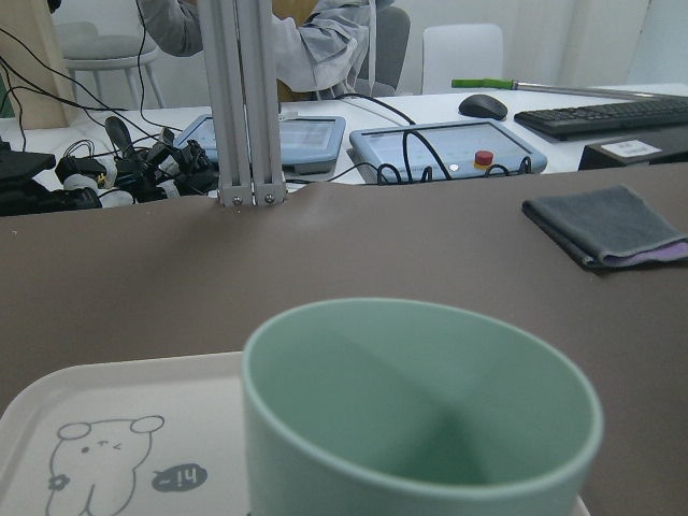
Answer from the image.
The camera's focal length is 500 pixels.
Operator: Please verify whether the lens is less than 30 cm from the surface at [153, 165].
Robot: no
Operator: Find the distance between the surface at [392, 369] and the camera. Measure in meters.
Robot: 0.165 m
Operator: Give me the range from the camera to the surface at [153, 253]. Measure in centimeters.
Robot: 45.5 cm
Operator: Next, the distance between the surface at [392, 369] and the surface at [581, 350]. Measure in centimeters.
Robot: 24.7 cm
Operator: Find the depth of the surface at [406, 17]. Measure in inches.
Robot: 62.7 in
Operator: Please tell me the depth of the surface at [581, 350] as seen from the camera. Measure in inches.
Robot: 14.1 in
